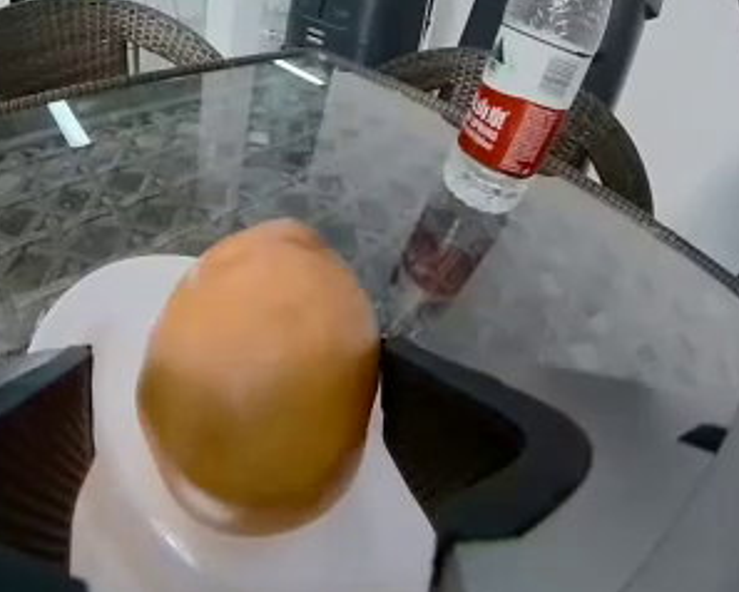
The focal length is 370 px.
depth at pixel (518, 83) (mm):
208
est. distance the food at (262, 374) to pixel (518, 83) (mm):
224
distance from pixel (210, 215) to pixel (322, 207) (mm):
75
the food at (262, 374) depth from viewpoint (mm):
73
